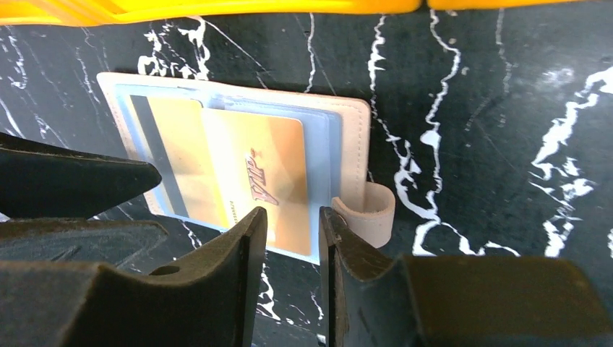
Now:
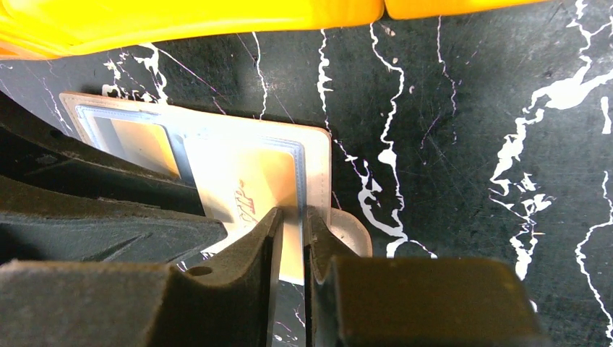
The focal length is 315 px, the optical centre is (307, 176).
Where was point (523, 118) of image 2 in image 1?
[574, 103]
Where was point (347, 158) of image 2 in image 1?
[388, 138]
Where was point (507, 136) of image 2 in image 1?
[555, 120]
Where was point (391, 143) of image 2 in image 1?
[436, 124]
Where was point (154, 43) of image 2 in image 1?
[202, 16]
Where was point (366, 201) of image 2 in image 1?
[402, 182]
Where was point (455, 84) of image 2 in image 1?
[510, 67]
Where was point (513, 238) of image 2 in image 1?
[547, 223]
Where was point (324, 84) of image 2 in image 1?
[376, 63]
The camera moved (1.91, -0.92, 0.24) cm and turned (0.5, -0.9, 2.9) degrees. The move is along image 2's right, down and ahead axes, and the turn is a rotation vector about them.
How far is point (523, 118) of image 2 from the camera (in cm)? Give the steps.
In image 1: (574, 103)
Lens distortion: small
With the camera's turn undone = (574, 103) rotated by (-0.5, 0.9, -2.9) degrees = (578, 91)
Shift in x = 578 - 523 = 55 px
Pixels from centre = 578 - 307 = 271 px
Depth = (focal length * move right - pixels from centre * move ahead) / shift = (315 * 1.91 - 271 * 0.24) / 55 = (601.65 - 65.04) / 55 = 536.61 / 55 = 9.8 cm
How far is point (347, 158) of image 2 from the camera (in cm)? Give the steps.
In image 1: (388, 138)
Lens distortion: small
With the camera's turn undone = (388, 138) rotated by (-0.5, 0.9, -2.9) degrees = (391, 136)
Shift in x = 391 - 347 = 44 px
Pixels from centre = 391 - 307 = 84 px
Depth = (focal length * move right - pixels from centre * move ahead) / shift = (315 * 1.91 - 84 * 0.24) / 44 = (601.65 - 20.16) / 44 = 581.49 / 44 = 13.2 cm
